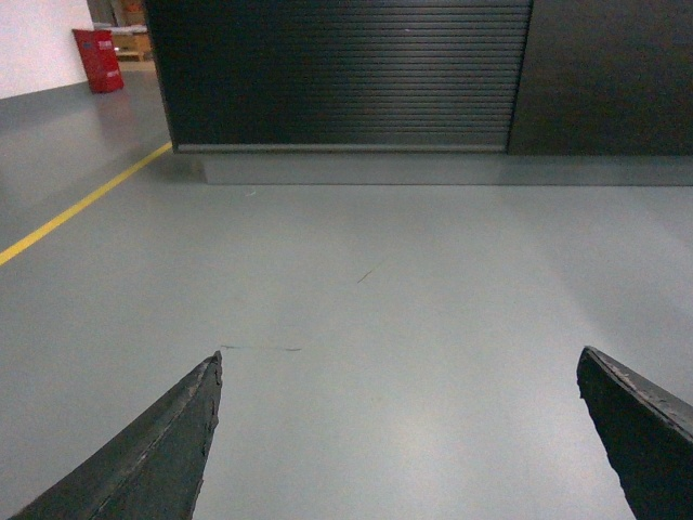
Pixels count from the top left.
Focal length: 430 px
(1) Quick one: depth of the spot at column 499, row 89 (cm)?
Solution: 166.6
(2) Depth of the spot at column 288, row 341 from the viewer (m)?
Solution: 1.016
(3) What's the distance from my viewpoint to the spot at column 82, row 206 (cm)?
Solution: 176.0
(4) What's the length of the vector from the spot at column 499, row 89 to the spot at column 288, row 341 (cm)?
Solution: 129.3
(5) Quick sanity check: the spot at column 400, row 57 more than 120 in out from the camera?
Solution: no
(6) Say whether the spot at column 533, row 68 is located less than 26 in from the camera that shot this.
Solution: no
